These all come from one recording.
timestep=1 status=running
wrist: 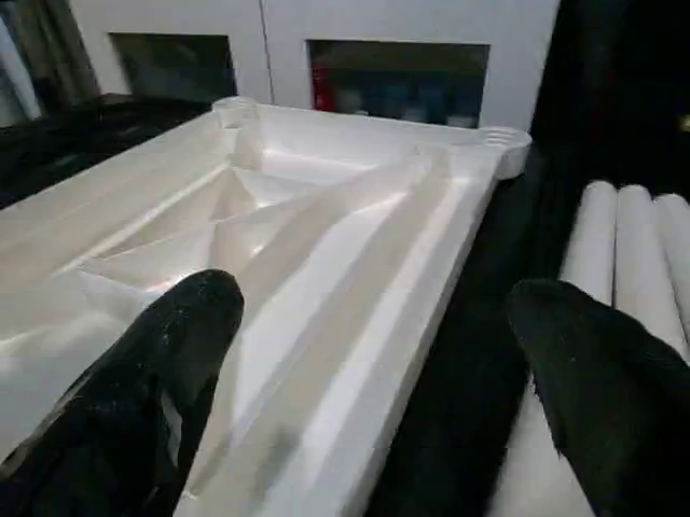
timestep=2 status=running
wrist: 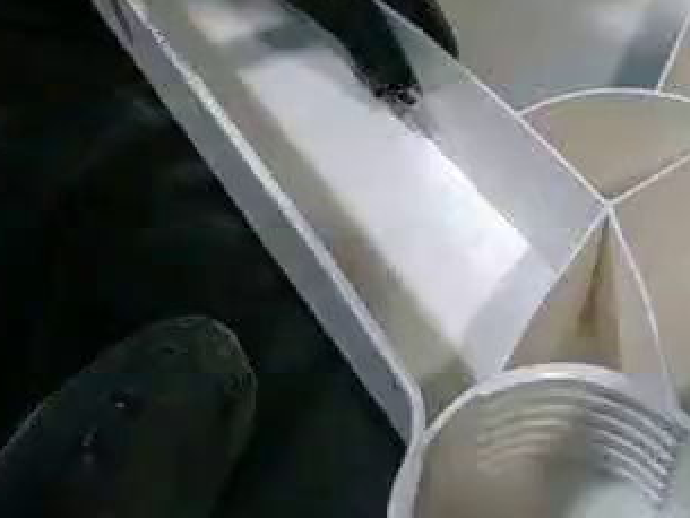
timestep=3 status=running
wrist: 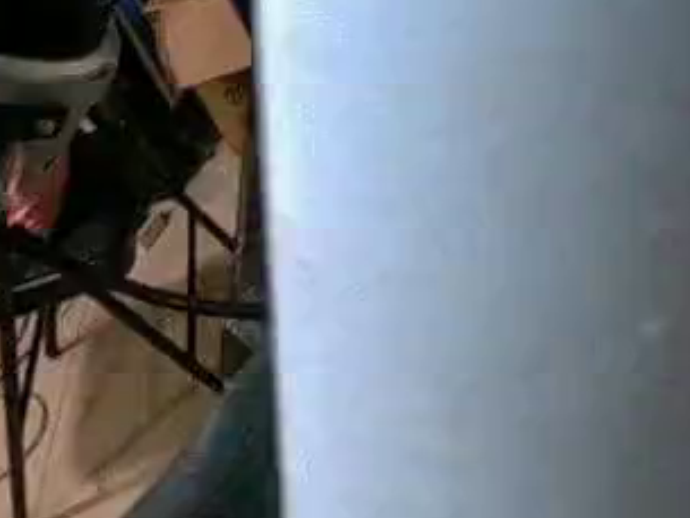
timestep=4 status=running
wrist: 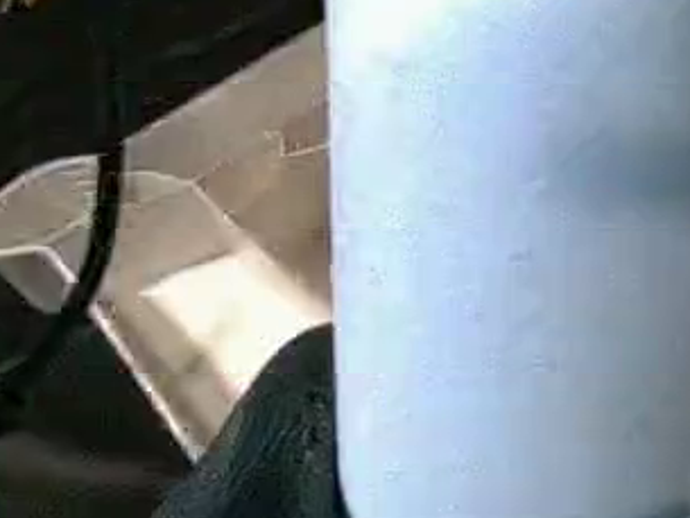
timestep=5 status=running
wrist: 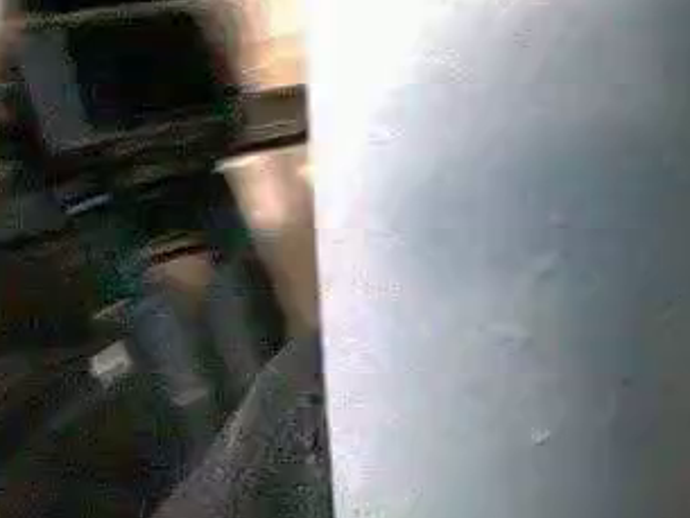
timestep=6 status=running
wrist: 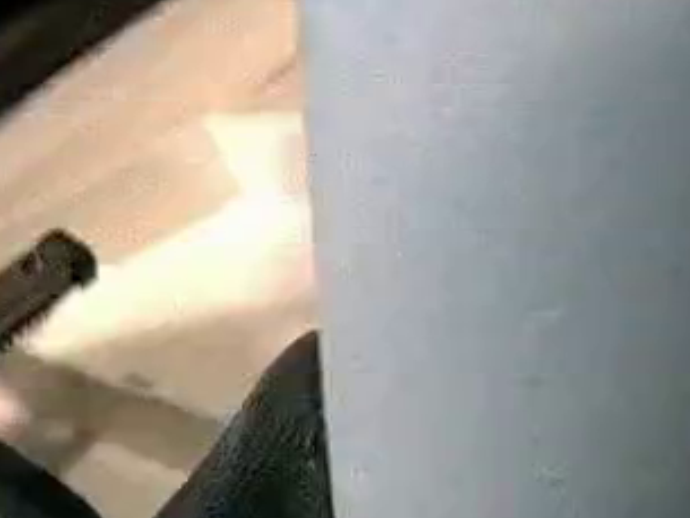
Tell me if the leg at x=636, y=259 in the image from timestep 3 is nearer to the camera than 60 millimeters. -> yes
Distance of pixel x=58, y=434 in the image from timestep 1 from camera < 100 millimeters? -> yes
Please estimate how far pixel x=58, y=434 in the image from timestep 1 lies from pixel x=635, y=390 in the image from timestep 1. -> 83 millimeters
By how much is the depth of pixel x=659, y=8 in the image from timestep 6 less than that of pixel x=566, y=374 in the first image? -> 38 millimeters
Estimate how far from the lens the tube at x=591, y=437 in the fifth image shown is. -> 51 millimeters
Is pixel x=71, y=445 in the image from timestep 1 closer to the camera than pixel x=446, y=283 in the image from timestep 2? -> yes
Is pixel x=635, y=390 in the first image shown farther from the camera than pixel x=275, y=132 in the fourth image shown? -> no
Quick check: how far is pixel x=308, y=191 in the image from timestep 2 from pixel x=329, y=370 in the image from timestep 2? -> 55 millimeters
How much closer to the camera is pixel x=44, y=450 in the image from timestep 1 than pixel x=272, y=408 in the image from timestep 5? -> 24 millimeters
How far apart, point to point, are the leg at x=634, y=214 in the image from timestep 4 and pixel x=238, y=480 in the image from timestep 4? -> 39 millimeters
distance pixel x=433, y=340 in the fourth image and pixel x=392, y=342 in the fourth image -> 4 millimeters
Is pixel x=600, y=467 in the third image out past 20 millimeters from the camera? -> yes
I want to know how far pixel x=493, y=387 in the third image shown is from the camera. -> 51 millimeters
